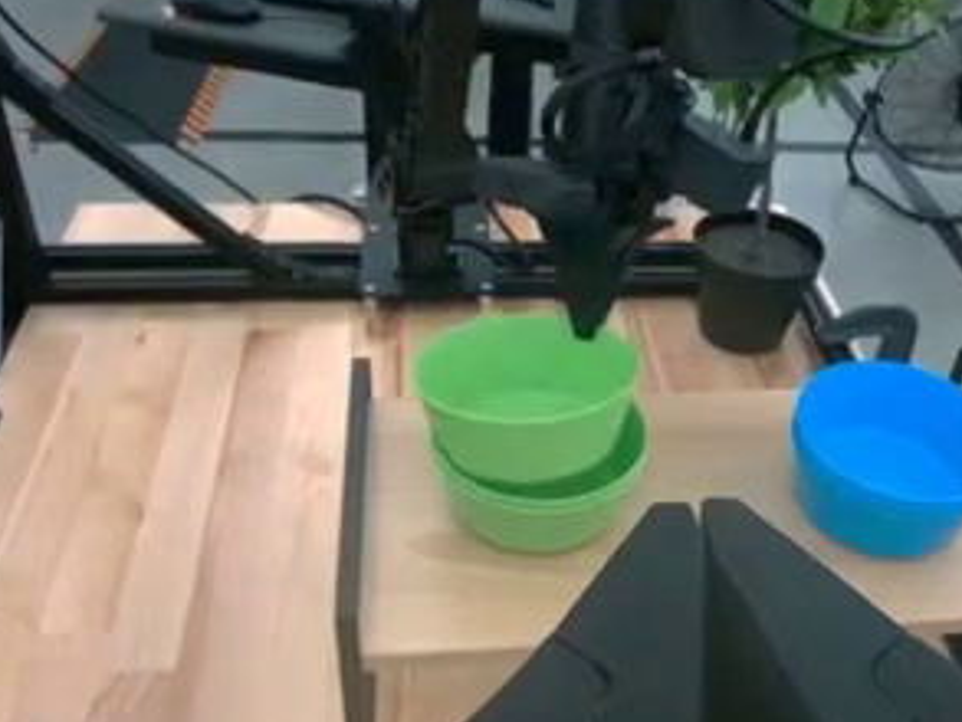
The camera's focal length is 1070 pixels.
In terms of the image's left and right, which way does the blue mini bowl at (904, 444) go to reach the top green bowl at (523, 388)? Left
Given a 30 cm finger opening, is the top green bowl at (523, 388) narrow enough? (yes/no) Yes
